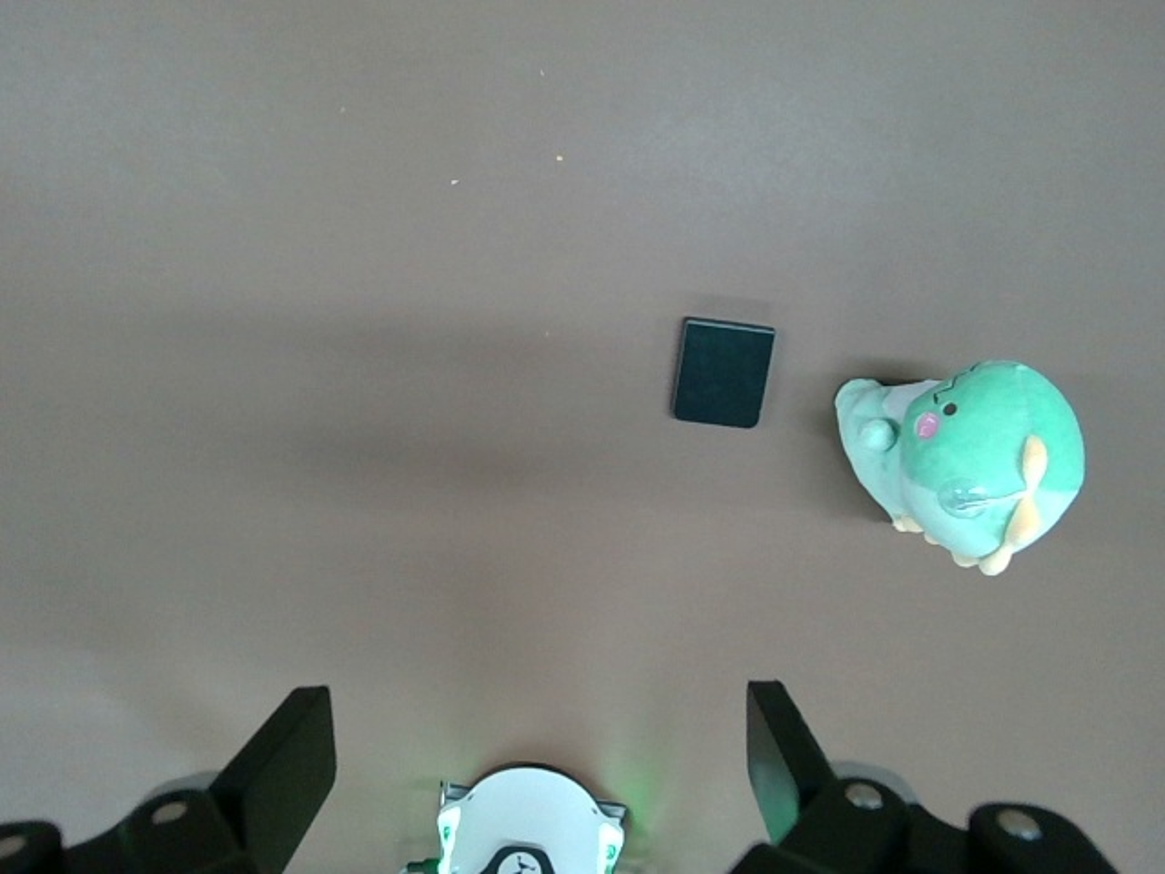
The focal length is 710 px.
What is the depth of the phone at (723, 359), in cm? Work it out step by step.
Physical span ≈ 8.6 cm
Endpoints: (715, 425), (729, 321)
Apparent span = √((729 − 715)² + (425 − 321)²) = 105 px
Depth = focal length × physical span / apparent span = 710 × 8.6 / 105 = 58.2 cm
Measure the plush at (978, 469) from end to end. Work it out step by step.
Physical span ≈ 15.7 cm
Endpoints: (863, 485), (1085, 455)
Apparent span = √((1085 − 863)² + (485 − 455)²) = 224 px
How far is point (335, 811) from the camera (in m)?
0.727
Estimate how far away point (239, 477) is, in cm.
62.4
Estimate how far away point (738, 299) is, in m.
0.560
